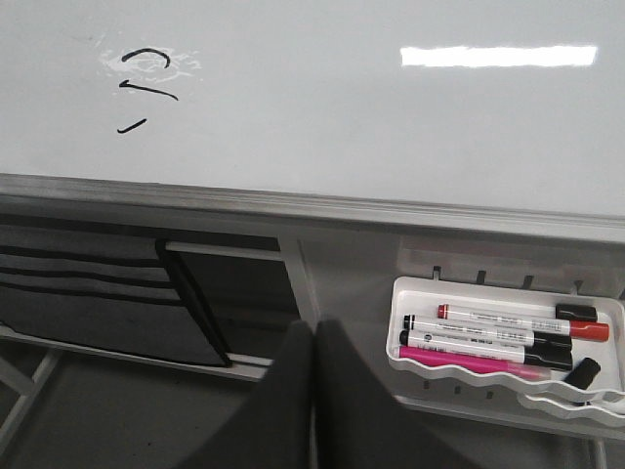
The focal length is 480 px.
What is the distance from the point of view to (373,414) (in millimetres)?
74

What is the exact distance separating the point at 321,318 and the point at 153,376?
0.83 meters

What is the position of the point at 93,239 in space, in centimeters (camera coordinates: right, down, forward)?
(-24.8, 1.7, 53.4)

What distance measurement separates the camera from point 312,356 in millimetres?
94

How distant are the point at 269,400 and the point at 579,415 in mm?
445

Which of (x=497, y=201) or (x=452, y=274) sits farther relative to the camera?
(x=452, y=274)

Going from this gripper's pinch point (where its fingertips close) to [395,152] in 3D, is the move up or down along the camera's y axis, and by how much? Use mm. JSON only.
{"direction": "up", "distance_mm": 82}

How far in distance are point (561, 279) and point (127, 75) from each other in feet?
1.32

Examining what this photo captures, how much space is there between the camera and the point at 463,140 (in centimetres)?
32.6

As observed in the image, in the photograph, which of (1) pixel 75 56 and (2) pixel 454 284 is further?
(2) pixel 454 284

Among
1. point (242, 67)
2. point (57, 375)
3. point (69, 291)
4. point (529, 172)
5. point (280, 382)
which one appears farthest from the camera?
point (57, 375)

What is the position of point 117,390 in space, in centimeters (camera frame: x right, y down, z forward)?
(-50.2, 41.8, 121.8)

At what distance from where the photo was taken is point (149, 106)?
37.9 centimetres

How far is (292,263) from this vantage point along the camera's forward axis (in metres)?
0.48

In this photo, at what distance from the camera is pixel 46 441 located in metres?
1.16

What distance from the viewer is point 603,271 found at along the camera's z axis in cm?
40.2

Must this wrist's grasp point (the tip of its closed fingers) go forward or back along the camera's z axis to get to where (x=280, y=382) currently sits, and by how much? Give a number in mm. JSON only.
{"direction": "back", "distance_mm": 33}

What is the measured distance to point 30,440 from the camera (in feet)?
3.82

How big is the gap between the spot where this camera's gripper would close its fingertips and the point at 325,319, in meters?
0.45

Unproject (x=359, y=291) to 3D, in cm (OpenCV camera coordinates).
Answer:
(4.6, 7.1, 50.6)

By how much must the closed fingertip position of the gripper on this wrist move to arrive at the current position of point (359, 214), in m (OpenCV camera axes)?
(0.031, -0.039, 0.237)

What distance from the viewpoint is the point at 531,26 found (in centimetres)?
29.7

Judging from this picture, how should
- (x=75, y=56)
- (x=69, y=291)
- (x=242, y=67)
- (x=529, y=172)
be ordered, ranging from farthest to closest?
1. (x=69, y=291)
2. (x=75, y=56)
3. (x=242, y=67)
4. (x=529, y=172)

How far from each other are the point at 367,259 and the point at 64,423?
1079mm

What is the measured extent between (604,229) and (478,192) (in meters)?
0.08

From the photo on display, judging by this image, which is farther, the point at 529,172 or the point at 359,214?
the point at 359,214

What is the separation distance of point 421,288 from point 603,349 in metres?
0.16
